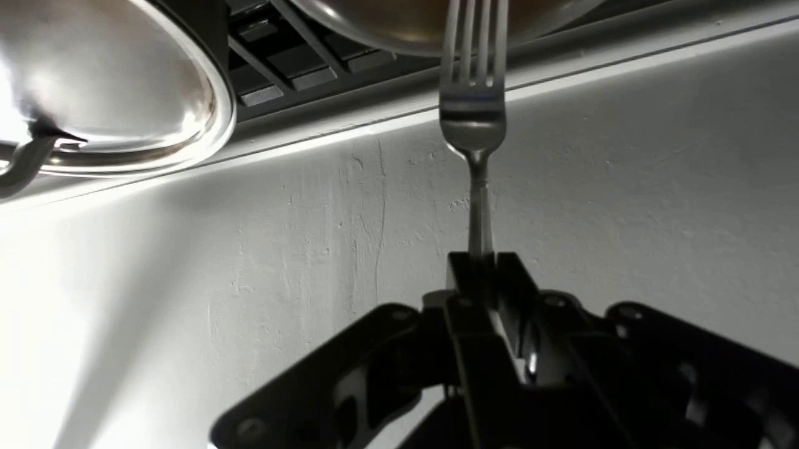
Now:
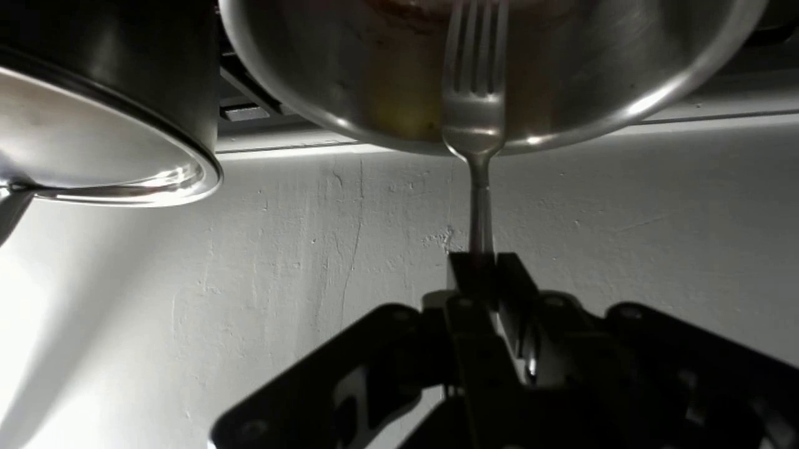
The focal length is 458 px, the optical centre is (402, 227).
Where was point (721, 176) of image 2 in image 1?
[755, 88]
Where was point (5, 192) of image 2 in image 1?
[27, 137]
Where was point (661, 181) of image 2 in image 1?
[692, 105]
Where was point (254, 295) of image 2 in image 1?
[287, 288]
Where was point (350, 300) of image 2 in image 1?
[383, 277]
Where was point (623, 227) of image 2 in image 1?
[659, 157]
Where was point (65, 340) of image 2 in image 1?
[107, 360]
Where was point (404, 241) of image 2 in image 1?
[431, 210]
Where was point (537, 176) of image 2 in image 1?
[559, 124]
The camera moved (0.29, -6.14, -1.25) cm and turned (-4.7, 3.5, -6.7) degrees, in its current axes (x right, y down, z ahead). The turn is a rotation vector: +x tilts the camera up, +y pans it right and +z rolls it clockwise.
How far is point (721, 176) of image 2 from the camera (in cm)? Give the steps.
In image 1: (755, 88)
Lens distortion: small
Corrected for the turn = (755, 88) rotated by (4.7, -3.5, 6.7) degrees = (736, 93)
Shift in y = 93 - 176 = -83 px
Pixels from centre = 93 - 227 = -134 px
Depth = (focal length * move down - pixels from centre * move ahead) / shift = (458 * (-6.14) - (-134) * (-1.25)) / (-83) = (-2812.12 - 167.5) / (-83) = -2979.62 / (-83) = 35.9 cm
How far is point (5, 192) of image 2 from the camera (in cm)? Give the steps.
In image 1: (27, 137)
Lens distortion: small
Corrected for the turn = (27, 137) rotated by (4.7, -3.5, 6.7) degrees = (-16, 42)
Shift in y = 42 - 192 = -150 px
Pixels from centre = 42 - 227 = -185 px
Depth = (focal length * move down - pixels from centre * move ahead) / shift = (458 * (-6.14) - (-185) * (-1.25)) / (-150) = (-2812.12 - 231.25) / (-150) = -3043.37 / (-150) = 20.3 cm
